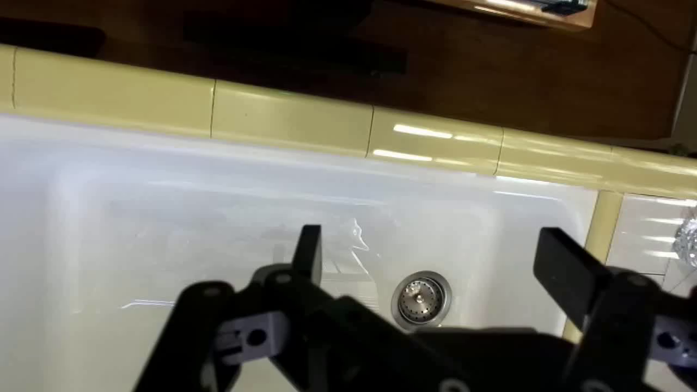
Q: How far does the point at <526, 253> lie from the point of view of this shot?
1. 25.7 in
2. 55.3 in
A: 1.
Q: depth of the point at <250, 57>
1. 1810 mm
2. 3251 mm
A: 1.
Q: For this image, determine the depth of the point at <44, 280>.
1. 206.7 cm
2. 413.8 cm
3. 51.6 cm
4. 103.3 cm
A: 3.
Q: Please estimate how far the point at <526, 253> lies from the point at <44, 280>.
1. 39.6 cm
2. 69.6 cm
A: 2.
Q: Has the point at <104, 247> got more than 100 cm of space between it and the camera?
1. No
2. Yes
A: 1.
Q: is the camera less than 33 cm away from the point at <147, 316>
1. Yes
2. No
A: 2.
